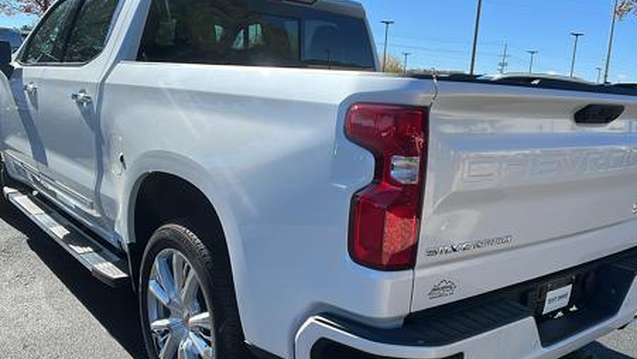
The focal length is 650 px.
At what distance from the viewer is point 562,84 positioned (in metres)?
2.53

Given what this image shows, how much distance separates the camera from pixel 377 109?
1.96 m

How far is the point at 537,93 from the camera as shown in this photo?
7.36 feet

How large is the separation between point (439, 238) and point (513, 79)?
0.72 m

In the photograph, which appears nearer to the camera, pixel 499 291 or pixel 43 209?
pixel 499 291

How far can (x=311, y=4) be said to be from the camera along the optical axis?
4217mm

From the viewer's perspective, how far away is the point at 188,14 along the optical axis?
369cm

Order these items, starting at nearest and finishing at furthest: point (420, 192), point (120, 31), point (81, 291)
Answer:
point (420, 192), point (120, 31), point (81, 291)

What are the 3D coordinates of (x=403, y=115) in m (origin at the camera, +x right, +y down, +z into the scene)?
(0.25, -0.19, 1.94)

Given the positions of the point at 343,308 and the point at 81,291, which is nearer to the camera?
the point at 343,308

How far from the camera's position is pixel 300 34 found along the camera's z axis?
4173mm

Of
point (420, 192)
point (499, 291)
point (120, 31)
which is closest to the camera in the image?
point (420, 192)

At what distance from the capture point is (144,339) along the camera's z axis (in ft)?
11.0

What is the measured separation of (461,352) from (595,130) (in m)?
1.13

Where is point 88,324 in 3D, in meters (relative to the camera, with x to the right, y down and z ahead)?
(-1.37, 0.86, 3.88)

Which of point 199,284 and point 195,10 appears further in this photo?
point 195,10

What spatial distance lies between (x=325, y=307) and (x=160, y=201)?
4.44ft

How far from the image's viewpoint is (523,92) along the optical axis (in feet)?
7.22

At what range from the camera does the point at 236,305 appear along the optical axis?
8.22 feet

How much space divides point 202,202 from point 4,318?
6.14 feet

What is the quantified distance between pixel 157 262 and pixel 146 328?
0.40 meters

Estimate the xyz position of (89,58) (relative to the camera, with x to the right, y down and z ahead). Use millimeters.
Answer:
(-1316, -694, 3800)

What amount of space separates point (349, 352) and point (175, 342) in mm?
1150
